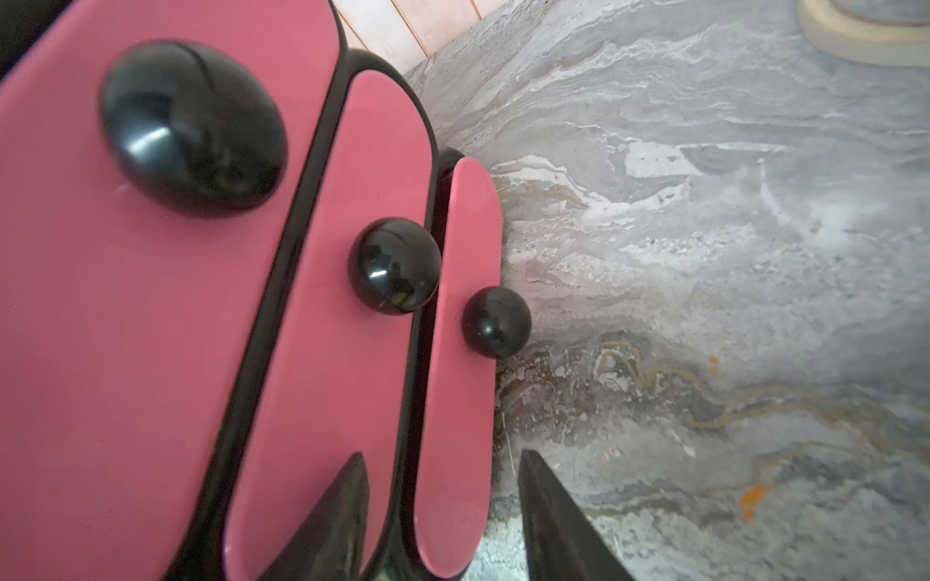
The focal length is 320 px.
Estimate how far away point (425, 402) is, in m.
0.118
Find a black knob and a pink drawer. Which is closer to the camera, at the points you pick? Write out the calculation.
Black knob: pixel (189, 114), depth ≈ 6.4 cm
Pink drawer: pixel (331, 404), depth ≈ 9.3 cm
Comparison: 6.4 < 9.3
Answer: black knob
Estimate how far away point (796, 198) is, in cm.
12.5
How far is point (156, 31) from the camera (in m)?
0.075
